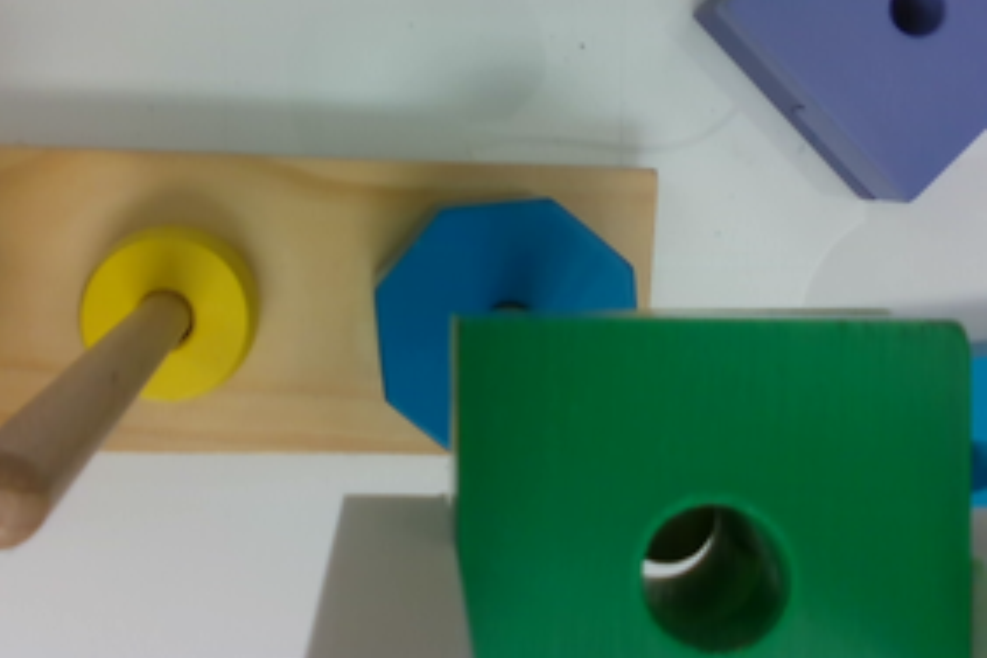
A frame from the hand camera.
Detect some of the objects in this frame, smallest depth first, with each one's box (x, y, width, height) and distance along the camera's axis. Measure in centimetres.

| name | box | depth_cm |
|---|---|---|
| blue octagonal block | [374, 200, 263, 248] | 28.3 |
| yellow round disc | [80, 228, 179, 174] | 28.8 |

